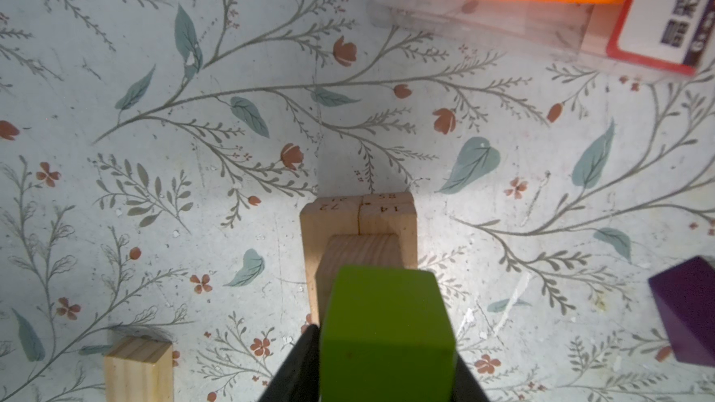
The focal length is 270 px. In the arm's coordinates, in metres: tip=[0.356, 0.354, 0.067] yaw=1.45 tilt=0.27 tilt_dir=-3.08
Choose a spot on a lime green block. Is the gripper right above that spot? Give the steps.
Lime green block: at (387, 359)
Going straight down, the gripper lands at: (377, 260)
Gap right in the picture ≈ 0.005 m
Gap up in the picture ≈ 0.021 m (as if seen from straight overhead; perspective puts the point's pixel below the landing spot)
Picture right, in the arm's axes = (cos(yaw), sin(yaw)) = (cos(1.45), sin(1.45)) = (0.121, 0.993)
Picture up, in the arm's axes = (-sin(yaw), cos(yaw)) = (-0.993, 0.121)
Move = gap right × picture right + gap up × picture up = 0.005 × (0.121, 0.993) + 0.021 × (-0.993, 0.121) = (-0.020, 0.008) m
New position = tip + move = (0.356, 0.354) + (-0.020, 0.008) = (0.336, 0.362) m
Length of the move = √((-0.020)² + 0.008²) = 0.022 m
Lined up (within 0.02 m)? 0.022 ≥ 0.02, so no
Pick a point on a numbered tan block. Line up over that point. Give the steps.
Numbered tan block: at (139, 363)
Going straight down, the gripper lands at: (377, 260)
Gap right in the picture ≈ -0.133 m
Gap up in the picture ≈ -0.052 m
Picture right, in the arm's axes = (cos(yaw), sin(yaw)) = (cos(1.45), sin(1.45)) = (0.121, 0.993)
Picture up, in the arm's axes = (-sin(yaw), cos(yaw)) = (-0.993, 0.121)
Move = gap right × picture right + gap up × picture up = -0.133 × (0.121, 0.993) + (-0.052) × (-0.993, 0.121) = (0.036, -0.138) m
New position = tip + move = (0.356, 0.354) + (0.036, -0.138) = (0.392, 0.216) m
Length of the move = √(0.036² + (-0.138)²) = 0.143 m
Lined up before the move (within 0.02 m)? 0.143 ≥ 0.02, so no
